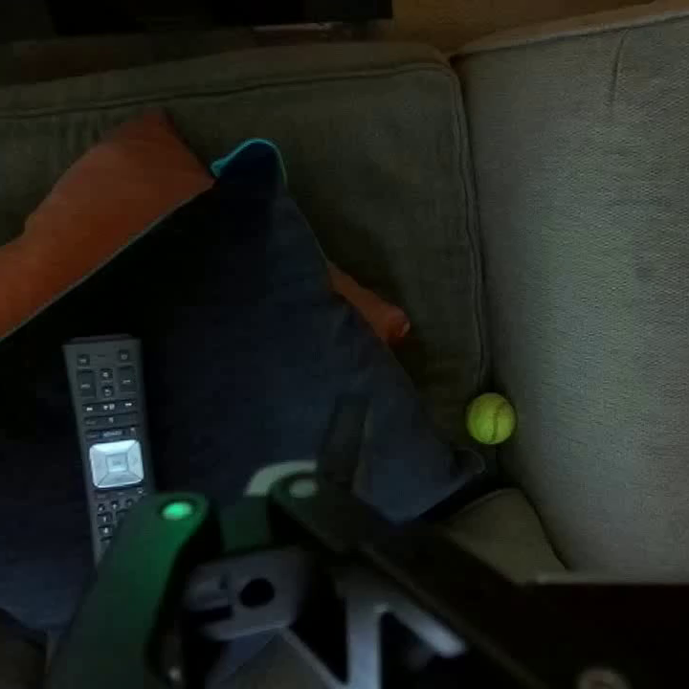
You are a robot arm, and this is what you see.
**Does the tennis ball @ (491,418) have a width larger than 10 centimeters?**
Nope

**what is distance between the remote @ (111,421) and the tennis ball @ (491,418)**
Between the remote @ (111,421) and the tennis ball @ (491,418), the distance is 46.7 centimeters.

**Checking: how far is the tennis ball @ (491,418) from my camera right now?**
Looking through the camera, the tennis ball @ (491,418) is about 85.3 centimeters away.

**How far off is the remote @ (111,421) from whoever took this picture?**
The range from the camera to the remote @ (111,421) is 50.1 centimeters.

